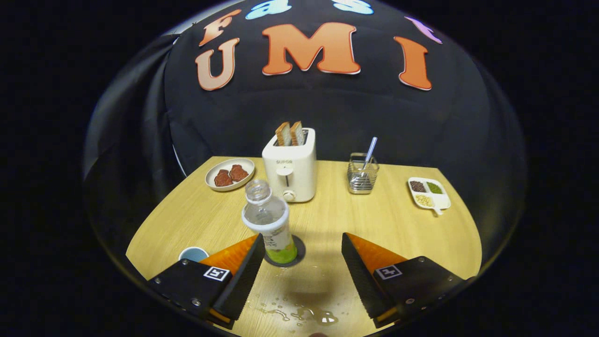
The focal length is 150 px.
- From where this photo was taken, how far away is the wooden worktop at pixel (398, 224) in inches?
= 12.5
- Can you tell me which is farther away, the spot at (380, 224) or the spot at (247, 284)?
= spot at (380, 224)
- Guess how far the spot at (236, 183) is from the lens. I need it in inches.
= 18.3
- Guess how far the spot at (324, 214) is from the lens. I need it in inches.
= 14.8
